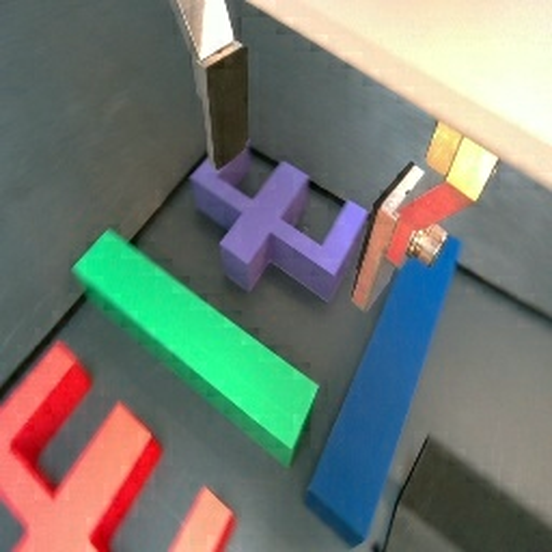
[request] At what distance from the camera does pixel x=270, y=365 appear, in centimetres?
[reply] Estimated at 23.0 cm.
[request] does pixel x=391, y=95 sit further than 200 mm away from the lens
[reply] Yes.
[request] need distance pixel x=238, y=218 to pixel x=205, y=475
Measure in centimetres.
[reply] Roughly 16.4 cm.
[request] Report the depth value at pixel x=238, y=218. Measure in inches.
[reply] About 12.2 in from the camera.
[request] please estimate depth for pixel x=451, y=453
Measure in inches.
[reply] I'd say 8.1 in.
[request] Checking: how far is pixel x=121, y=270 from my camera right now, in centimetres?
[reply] I'd say 26.4 cm.
